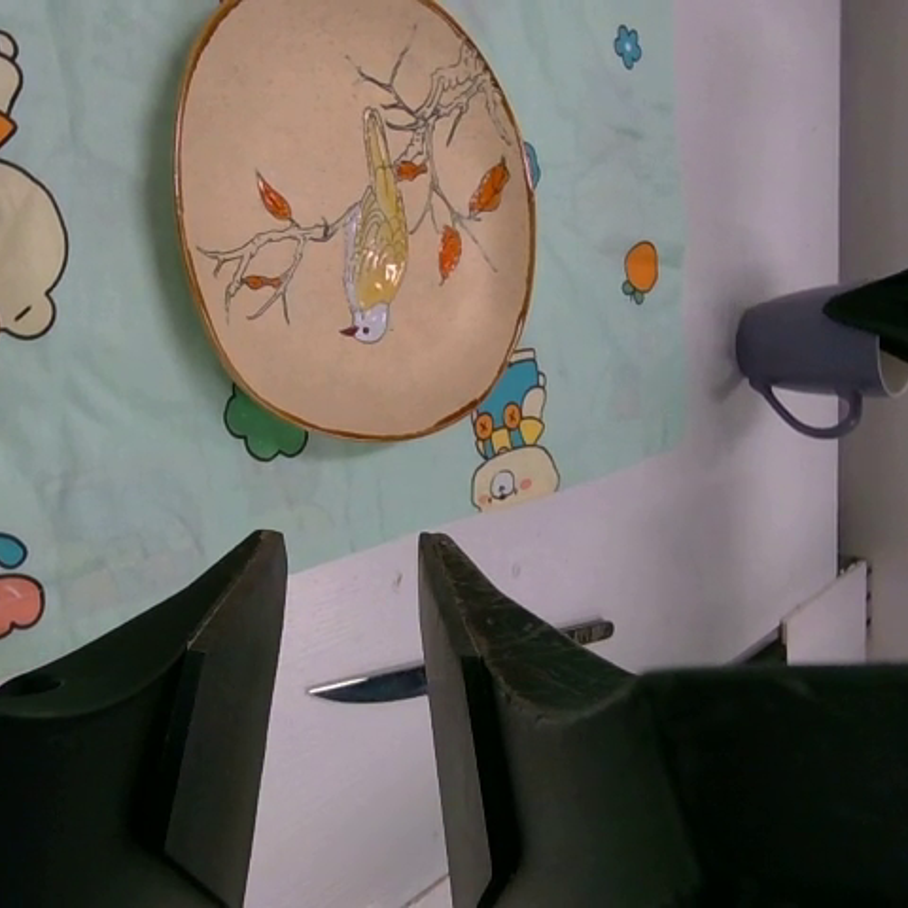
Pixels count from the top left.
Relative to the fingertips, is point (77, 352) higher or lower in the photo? higher
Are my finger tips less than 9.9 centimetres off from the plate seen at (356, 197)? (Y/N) N
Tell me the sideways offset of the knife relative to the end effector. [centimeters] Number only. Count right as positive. 1.9
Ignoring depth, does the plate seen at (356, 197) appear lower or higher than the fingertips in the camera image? higher
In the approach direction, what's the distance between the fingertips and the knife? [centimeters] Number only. 7.2
